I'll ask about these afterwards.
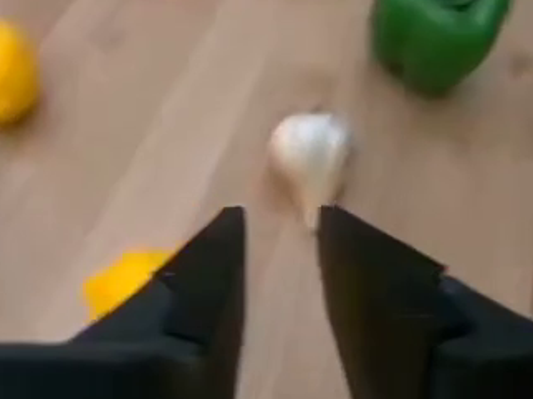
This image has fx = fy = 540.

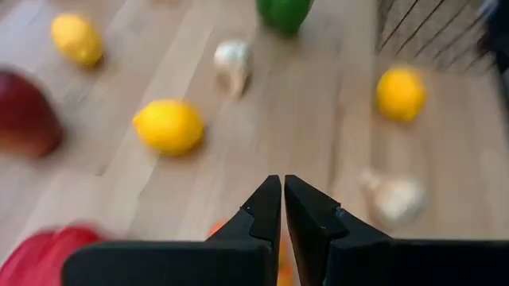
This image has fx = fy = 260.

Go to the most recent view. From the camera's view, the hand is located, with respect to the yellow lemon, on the right.
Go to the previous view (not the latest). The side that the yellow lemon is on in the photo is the left.
